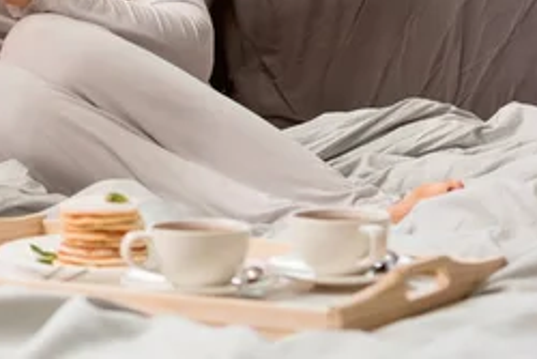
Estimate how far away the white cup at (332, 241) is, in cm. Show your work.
Opposite edges: (287, 240), (387, 240)
True size ~ 9.5 cm
Apparent size = 387 - 287 = 100 px
Focal length ~ 3350 px
Distance from the camera = focal length * true size / apparent size = 3350 * 9.5 / 100 = 318.2 cm
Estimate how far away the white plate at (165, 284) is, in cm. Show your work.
Opposite edges: (123, 276), (239, 288)
True size ~ 11.2 cm
Apparent size = sqrt((239 - 123)**2 + (288 - 276)**2) = 117 px
Distance from the camera = focal length * true size / apparent size = 3350 * 11.2 / 117 = 320.7 cm
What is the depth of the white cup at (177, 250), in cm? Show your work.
Opposite edges: (120, 254), (247, 254)
True size ~ 12.0 cm
Apparent size = 247 - 120 = 127 px
Distance from the camera = focal length * true size / apparent size = 3350 * 12.0 / 127 = 316.5 cm
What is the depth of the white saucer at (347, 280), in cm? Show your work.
Opposite edges: (262, 266), (411, 262)
True size ~ 14.1 cm
Apparent size = sqrt((411 - 262)**2 + (266 - 262)**2) = 149 px
Distance from the camera = focal length * true size / apparent size = 3350 * 14.1 / 149 = 317.0 cm
